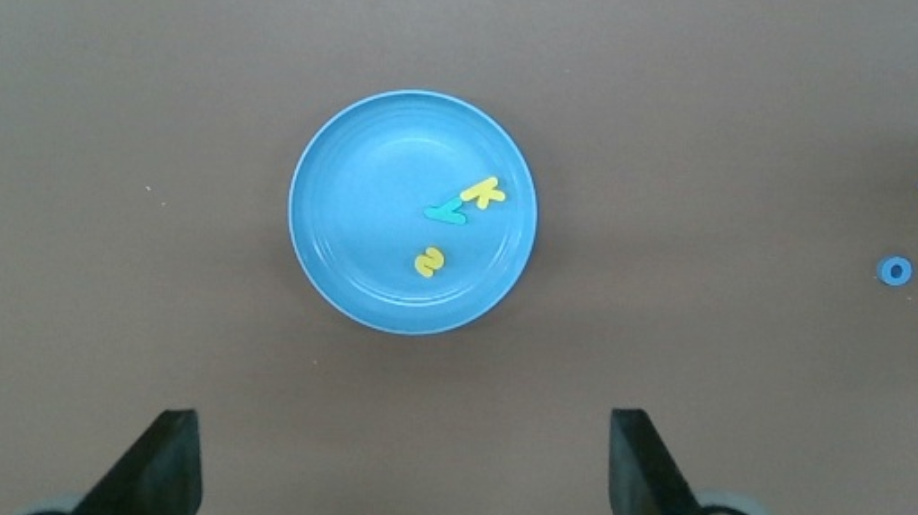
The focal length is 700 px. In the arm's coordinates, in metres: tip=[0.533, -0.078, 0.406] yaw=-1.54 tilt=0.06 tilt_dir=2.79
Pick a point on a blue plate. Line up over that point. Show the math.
Blue plate: pixel (396, 155)
Going straight down, the gripper lands at: (450, 166)
Gap right in the image ~ -0.044 m
Gap up in the image ~ 0.010 m
Image right, in the arm's axes = (cos(yaw), sin(yaw)) = (cos(-1.54), sin(-1.54)) = (0.031, -1.000)
Image up, in the arm's axes = (-sin(yaw), cos(yaw)) = (1.000, 0.031)
Move = gap right * image right + gap up * image up = -0.044 * (0.031, -1.000) + 0.010 * (1.000, 0.031) = (0.009, 0.044) m
New position = tip + move = (0.533, -0.078) + (0.009, 0.044) = (0.542, -0.034) m
Length of the move = sqrt(0.009**2 + 0.044**2) = 0.045 m
Lined up before moving (within 0.02 m)? 0.045 >= 0.02, so no
